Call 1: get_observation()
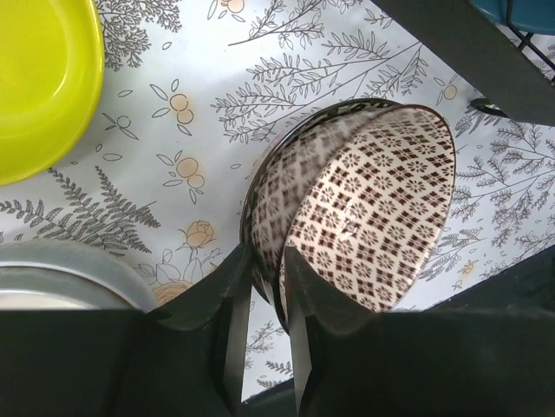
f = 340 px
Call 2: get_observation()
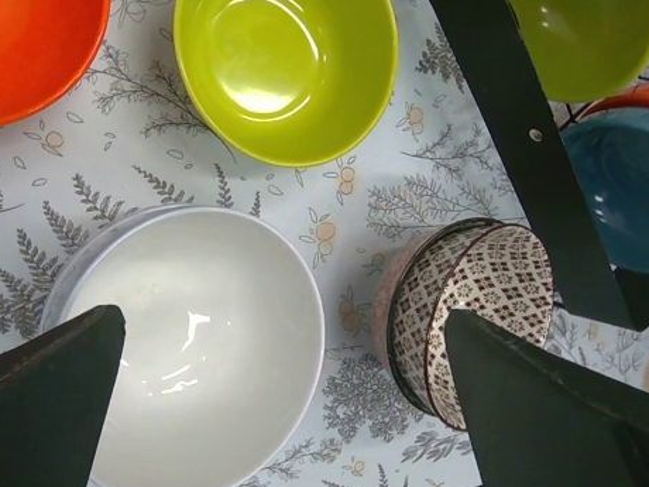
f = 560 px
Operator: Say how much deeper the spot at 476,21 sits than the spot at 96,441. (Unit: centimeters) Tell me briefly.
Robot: My estimate is 17.8 cm.
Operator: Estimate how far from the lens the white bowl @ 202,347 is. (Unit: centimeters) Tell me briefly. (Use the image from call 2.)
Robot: It's roughly 26.3 cm from the lens.
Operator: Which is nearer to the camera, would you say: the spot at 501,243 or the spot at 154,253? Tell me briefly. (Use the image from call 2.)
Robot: I'd say the spot at 154,253.
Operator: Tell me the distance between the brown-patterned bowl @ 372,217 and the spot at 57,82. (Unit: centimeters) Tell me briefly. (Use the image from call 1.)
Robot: The distance is about 17.4 cm.
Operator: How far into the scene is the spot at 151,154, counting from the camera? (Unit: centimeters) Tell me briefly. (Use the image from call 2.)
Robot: Maybe 27.8 cm.
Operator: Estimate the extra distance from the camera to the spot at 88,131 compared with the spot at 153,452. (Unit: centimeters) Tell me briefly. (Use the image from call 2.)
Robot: My estimate is 4.1 cm.
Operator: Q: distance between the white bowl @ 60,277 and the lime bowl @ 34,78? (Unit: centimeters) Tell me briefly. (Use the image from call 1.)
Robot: Looks like 9.6 cm.
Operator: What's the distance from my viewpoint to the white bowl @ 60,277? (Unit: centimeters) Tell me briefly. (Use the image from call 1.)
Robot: About 13.5 cm.
